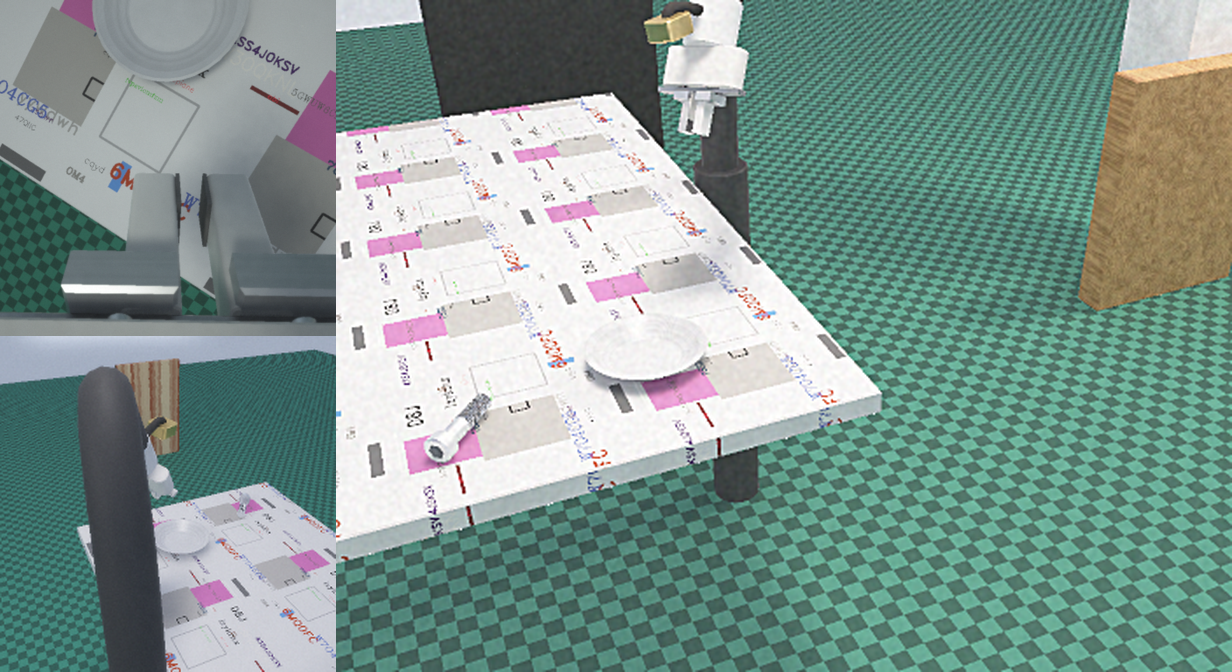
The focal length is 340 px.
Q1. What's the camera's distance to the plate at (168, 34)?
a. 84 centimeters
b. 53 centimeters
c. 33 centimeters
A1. c.

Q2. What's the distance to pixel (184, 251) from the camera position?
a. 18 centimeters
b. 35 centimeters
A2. b.

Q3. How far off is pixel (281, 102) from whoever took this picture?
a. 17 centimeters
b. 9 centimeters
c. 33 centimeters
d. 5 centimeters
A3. c.

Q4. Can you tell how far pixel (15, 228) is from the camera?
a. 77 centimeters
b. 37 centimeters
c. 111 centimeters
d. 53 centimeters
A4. c.

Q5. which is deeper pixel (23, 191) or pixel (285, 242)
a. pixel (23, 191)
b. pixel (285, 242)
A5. a.

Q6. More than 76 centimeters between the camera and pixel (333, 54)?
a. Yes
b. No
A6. b.

